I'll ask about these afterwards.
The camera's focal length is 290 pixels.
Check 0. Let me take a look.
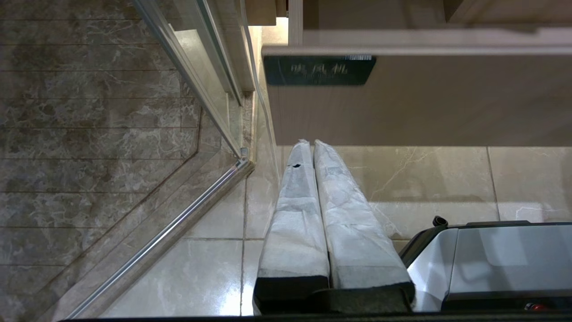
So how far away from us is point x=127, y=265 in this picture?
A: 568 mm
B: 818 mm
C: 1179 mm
A

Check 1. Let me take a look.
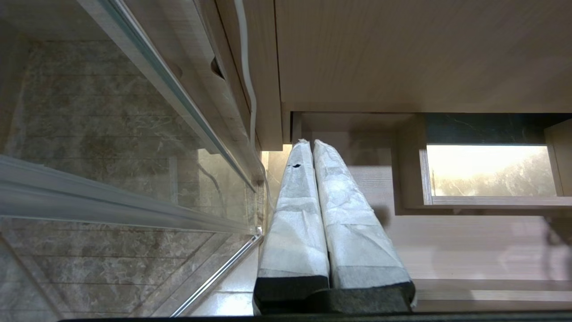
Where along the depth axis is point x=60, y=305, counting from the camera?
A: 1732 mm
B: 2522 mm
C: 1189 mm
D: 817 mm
D

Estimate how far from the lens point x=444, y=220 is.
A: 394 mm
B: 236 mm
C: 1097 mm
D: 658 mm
D

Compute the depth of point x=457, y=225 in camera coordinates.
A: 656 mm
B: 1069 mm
A

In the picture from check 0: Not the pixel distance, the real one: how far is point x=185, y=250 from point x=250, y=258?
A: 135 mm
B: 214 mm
A

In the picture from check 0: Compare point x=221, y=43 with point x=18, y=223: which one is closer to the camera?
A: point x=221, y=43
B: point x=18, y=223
A

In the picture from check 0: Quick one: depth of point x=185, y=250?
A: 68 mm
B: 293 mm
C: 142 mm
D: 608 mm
D

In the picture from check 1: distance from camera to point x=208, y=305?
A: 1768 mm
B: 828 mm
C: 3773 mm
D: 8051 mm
B

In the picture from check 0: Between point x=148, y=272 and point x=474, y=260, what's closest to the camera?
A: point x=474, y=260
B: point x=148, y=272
A

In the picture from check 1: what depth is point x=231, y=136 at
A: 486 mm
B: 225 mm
A

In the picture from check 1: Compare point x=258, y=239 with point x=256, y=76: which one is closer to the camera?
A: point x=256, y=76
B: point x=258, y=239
A

